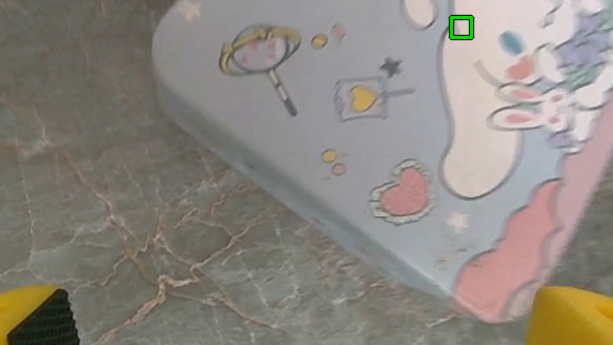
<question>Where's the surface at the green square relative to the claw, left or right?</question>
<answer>right</answer>
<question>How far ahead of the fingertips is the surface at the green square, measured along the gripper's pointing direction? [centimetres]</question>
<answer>9.0</answer>
